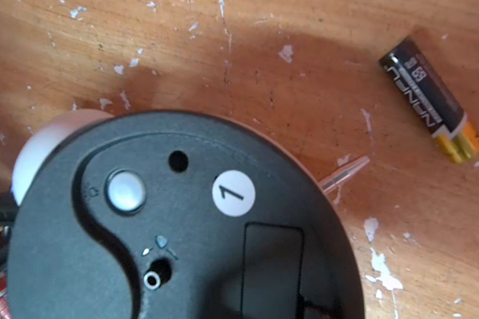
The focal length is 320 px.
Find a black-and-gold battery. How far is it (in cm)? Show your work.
Pixel: (406, 65)
Edge pixels: (394, 48), (472, 158)
Size in pixels = √((472 − 394)² + (158 − 48)²) = 135 px
Actual size ≈ 4.8 cm
Depth = focal length × actual size / size in pixels = 320 × 4.8 / 135 = 11.4 cm
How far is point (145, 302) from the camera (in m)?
0.105
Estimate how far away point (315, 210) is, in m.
0.095
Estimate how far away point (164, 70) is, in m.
0.150
